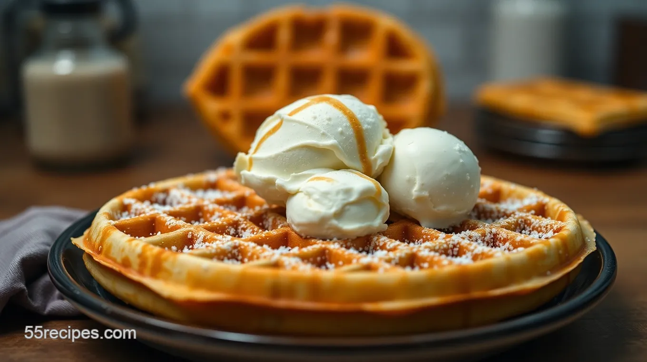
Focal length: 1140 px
The plate rim at (292, 340) and the vanilla ice cream scoop at (315, 142): which of them is farther from the lens? Return JSON.
Answer: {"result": "vanilla ice cream scoop"}
Camera distance of the blurred waffle in background at (315, 68)? (in millimeters) Return JSON.
Answer: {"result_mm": 722}
Give me the depth of the golden brown waffle at (328, 278). (in millimeters) Return JSON.
Answer: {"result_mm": 377}
Estimate how far from the lens point (467, 287) is. (in millimeters) Return JSON.
Answer: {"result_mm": 387}
what is distance of point (485, 114) to the camera
(in millimeters) Return JSON.
Answer: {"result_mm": 771}
depth from camera for the second ice cream scoop at (432, 177)
(in millimeters) Return JSON.
Answer: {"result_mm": 439}
